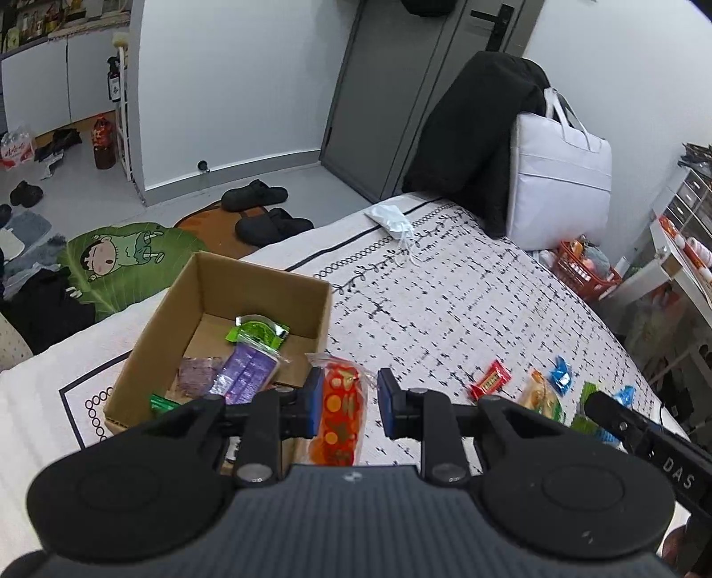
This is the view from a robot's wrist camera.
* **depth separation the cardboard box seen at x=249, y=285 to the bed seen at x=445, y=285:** 16.4 centimeters
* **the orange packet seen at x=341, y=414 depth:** 13.3 centimeters
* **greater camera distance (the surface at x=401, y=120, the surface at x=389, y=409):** the surface at x=401, y=120
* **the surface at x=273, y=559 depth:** 3.8 centimeters
